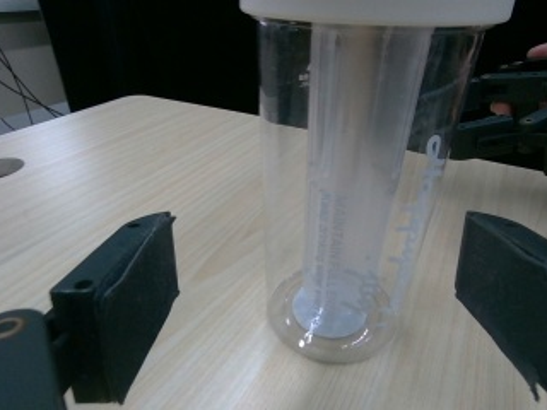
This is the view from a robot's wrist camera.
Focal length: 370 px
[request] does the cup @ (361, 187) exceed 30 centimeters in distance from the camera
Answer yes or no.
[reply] No
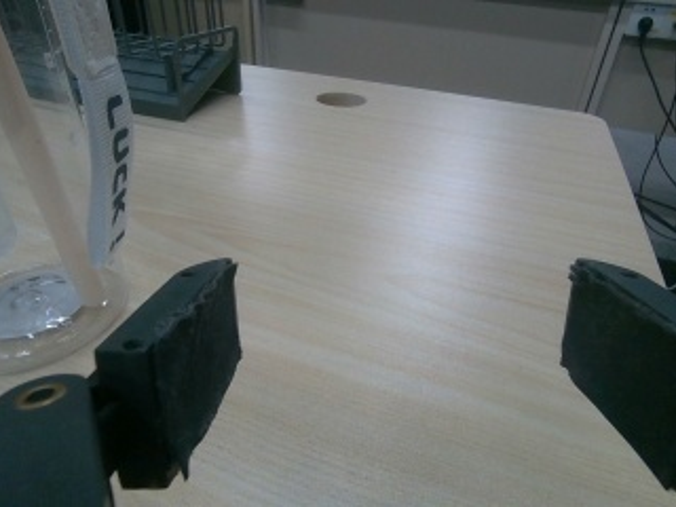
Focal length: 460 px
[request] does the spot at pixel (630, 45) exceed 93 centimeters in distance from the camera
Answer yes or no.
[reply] Yes
